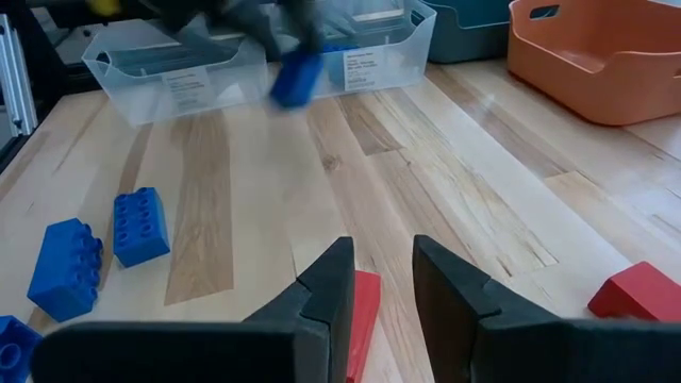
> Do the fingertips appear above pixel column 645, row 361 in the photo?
Yes.
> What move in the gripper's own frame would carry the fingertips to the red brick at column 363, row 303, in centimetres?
Go 0.2 cm to the left, 6.6 cm down and 6.0 cm forward.
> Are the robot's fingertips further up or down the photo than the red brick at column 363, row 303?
In the photo, the robot's fingertips appear further up.
